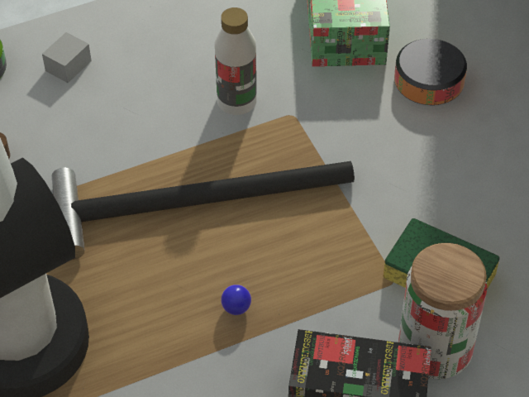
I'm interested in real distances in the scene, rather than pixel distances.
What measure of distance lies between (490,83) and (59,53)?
524mm

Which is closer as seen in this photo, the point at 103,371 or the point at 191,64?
the point at 103,371

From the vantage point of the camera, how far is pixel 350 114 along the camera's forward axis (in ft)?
5.167

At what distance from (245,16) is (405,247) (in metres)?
0.316

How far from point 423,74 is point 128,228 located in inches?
15.59

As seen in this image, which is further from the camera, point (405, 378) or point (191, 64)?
point (191, 64)

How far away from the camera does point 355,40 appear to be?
5.217 feet

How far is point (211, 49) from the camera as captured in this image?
1643 mm

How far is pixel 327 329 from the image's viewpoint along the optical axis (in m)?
1.388

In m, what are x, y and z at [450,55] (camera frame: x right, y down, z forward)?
(0.223, -0.172, 1.587)

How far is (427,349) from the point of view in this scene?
128.5cm

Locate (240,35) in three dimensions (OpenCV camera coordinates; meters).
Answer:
(-0.026, -0.183, 1.488)

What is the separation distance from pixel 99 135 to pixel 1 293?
385mm

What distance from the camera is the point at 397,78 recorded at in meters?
1.583

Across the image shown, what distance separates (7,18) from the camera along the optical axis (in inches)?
108.95

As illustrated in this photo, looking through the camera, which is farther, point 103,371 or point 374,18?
point 374,18

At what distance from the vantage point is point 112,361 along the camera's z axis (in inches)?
53.73

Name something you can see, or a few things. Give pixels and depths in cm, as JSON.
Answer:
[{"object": "jar", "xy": [444, 306], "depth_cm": 124.6}, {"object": "can", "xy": [430, 71], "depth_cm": 157.0}]
